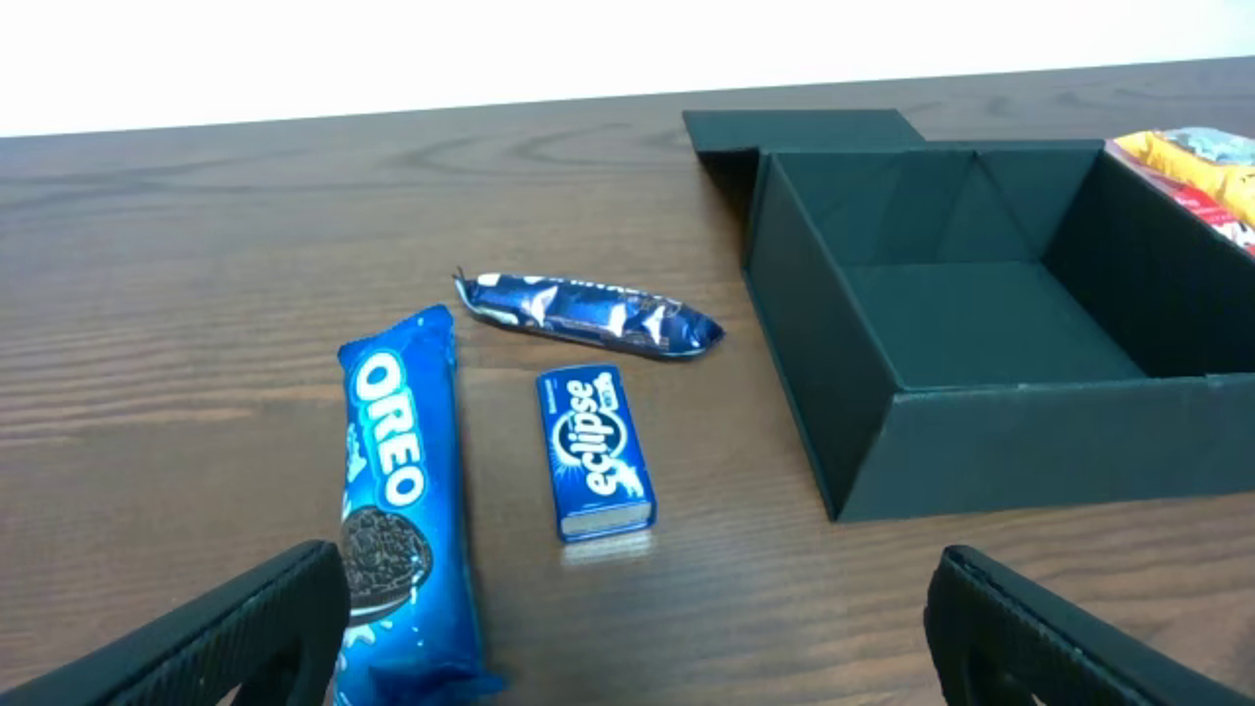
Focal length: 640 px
Q1. Give me the range from the camera to the glossy blue Oreo roll at (401, 514). Report lengths in cm.
A1. The glossy blue Oreo roll at (401, 514) sits about 21.8 centimeters away.

Q2. depth of the small flat Eclipse pack at (595, 452)
Report lengths in cm.
A2. I'd say 26.2 centimeters.

Q3. Estimate the distance between the camera and the crinkled blue foil bar at (587, 312). Report lengths in cm.
A3. It's about 32.7 centimeters away.

Q4. Give me a length estimate for the crinkled blue foil bar at (587, 312). Report lengths in cm.
A4. 14.1 centimeters end to end.

